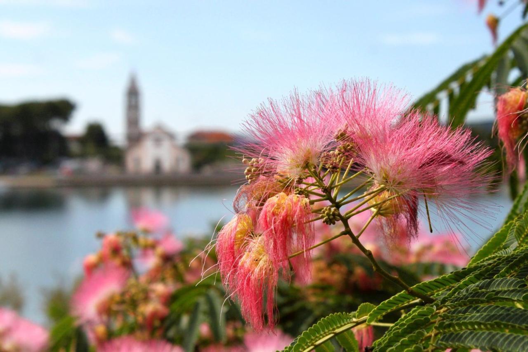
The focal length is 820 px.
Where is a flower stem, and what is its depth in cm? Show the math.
Position in the image: (369, 252)
Edges: (310, 172), (425, 302)
Span in the image = sqrt((425 - 310)^2 + (302 - 172)^2) = 174 px
Physical span: about 8.4 cm
Distance = focal length * physical span / span in the image = 820 * 8.4 / 174 = 39.6 cm
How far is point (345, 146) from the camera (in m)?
0.410
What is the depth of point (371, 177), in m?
0.409
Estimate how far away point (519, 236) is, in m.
0.438
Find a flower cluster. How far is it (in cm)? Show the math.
Position in the image: (330, 165)
Edges: (216, 243), (463, 129)
Span in the image = sqrt((463 - 216)^2 + (243 - 129)^2) = 272 px
Physical span: about 13.6 cm
Distance = focal length * physical span / span in the image = 820 * 13.6 / 272 = 41.0 cm
